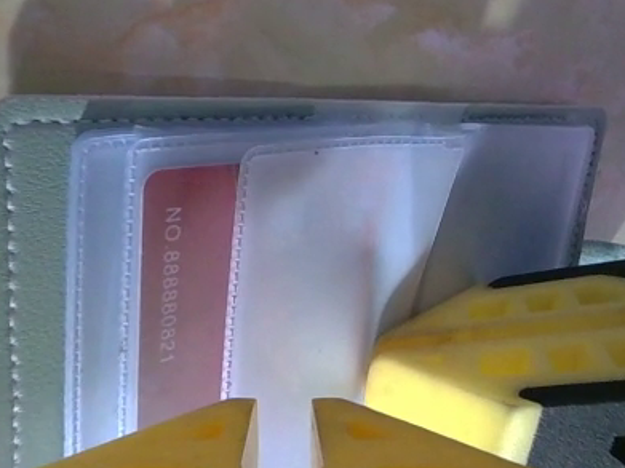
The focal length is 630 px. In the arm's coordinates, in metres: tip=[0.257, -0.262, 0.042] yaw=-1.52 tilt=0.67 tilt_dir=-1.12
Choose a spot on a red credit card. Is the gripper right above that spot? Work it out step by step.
Red credit card: pixel (184, 291)
Spot straight below the gripper: (216, 338)
Gap right in the picture ≈ -0.006 m
Gap up in the picture ≈ 0.010 m
Picture right, in the arm's axes = (cos(yaw), sin(yaw)) = (cos(-1.52), sin(-1.52)) = (0.051, -0.999)
Picture up, in the arm's axes = (-sin(yaw), cos(yaw)) = (0.999, 0.051)
Move = gap right × picture right + gap up × picture up = -0.006 × (0.051, -0.999) + 0.010 × (0.999, 0.051) = (0.010, 0.007) m
Goal = tip + move = (0.257, -0.262) + (0.010, 0.007) = (0.267, -0.255) m
Length of the move = √(0.010² + 0.007²) = 0.012 m
Lined up (within 0.02 m)? 0.012 < 0.02, so yes
